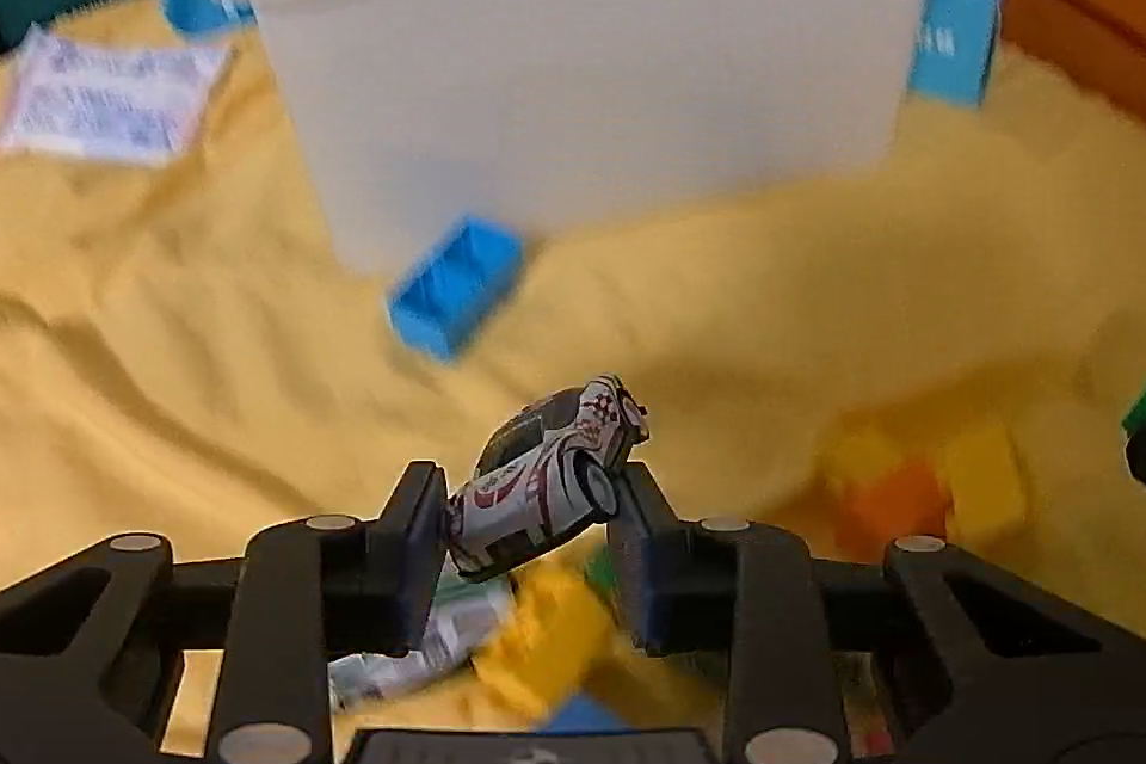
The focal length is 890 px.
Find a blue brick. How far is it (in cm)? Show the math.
Position in the image: (463, 278)
Endpoints: (407, 344), (504, 229)
Size in pixels = √((504 − 407)² + (344 − 229)²) = 150 px
True size ≈ 5.4 cm
Distance = focal length × true size / size in pixels = 890 × 5.4 / 150 = 32.0 cm
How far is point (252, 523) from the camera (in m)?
0.247
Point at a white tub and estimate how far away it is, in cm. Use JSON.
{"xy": [556, 8], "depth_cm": 27.0}
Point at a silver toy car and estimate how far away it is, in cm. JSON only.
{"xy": [542, 478], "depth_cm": 13.9}
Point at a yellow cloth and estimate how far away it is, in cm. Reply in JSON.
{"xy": [72, 353], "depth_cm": 29.5}
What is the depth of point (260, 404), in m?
0.283
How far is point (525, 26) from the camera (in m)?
0.273
